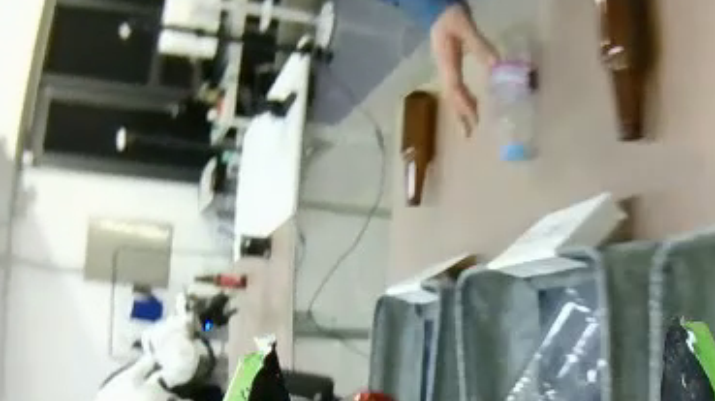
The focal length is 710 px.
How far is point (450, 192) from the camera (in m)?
1.109
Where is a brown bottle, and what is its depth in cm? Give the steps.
Position in the image: (417, 103)
Endpoints: (415, 204), (420, 92)
Span in pixels = √((420 - 415)² + (204 - 92)²) = 112 px
True span ≈ 19.1 cm
Depth = focal length · true span / span in pixels = 710 · 19.1 / 112 = 121.1 cm
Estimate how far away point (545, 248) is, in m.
0.666
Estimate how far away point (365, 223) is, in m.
3.283
